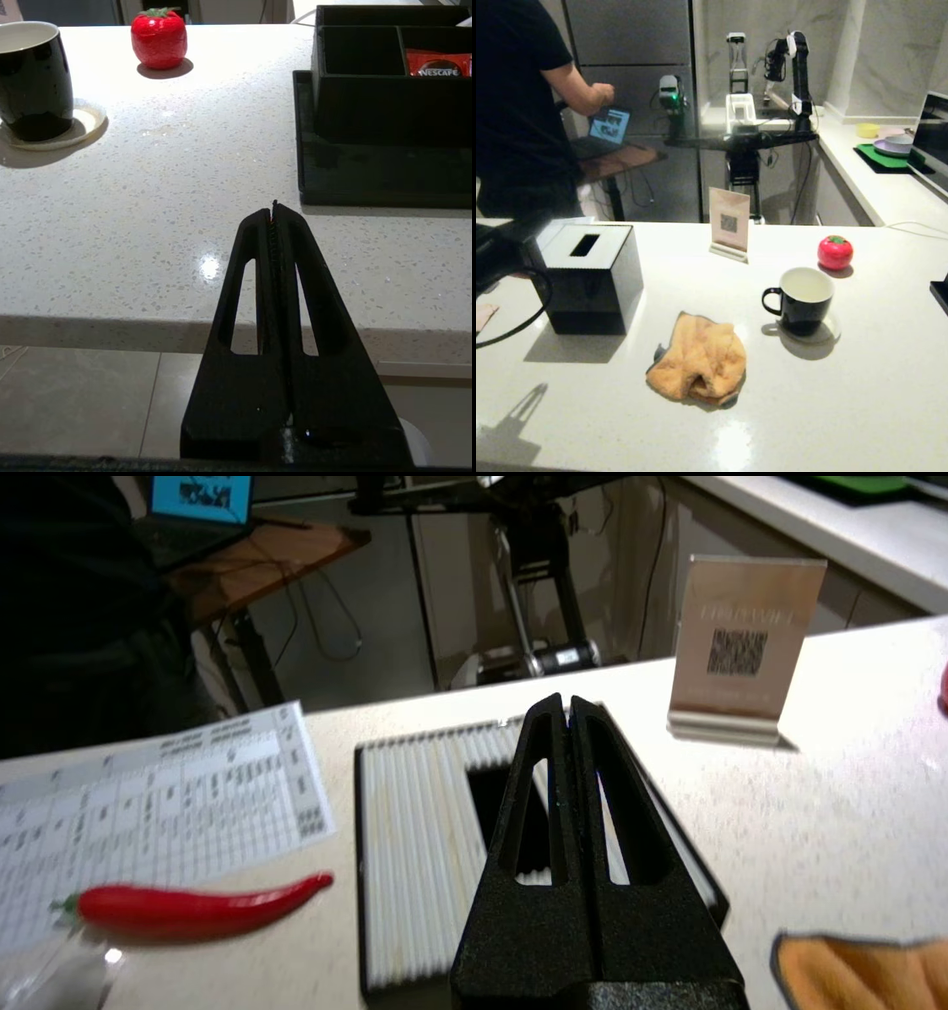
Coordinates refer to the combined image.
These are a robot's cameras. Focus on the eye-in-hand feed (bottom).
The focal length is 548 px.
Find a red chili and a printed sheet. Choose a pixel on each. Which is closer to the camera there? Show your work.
Red chili: at (190, 908), depth ≈ 35.2 cm
Printed sheet: at (139, 787), depth ≈ 47.5 cm
Compare the depths: 35.2 < 47.5
Closer to the camera: red chili
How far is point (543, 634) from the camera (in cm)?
198.5
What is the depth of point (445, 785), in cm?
24.6
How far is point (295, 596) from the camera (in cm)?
173.6
